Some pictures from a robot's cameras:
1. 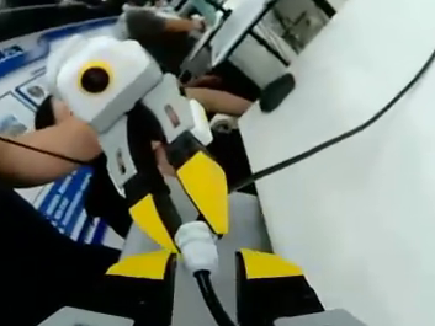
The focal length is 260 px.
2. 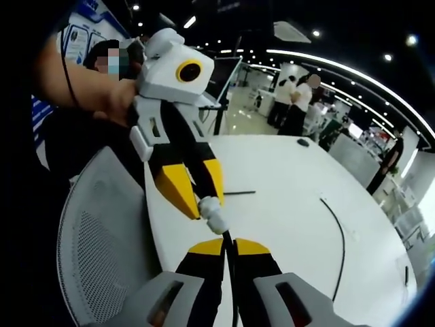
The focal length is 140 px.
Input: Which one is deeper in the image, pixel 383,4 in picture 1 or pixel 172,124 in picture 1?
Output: pixel 383,4 in picture 1
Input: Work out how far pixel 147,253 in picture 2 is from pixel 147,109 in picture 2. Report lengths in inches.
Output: 10.7 inches
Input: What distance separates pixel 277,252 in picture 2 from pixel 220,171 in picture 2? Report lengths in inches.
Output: 10.8 inches
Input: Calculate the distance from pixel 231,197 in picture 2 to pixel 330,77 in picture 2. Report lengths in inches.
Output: 258.8 inches
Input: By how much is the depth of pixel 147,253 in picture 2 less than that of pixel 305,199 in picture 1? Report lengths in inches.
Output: 3.7 inches
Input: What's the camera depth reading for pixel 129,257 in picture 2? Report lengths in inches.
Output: 7.4 inches
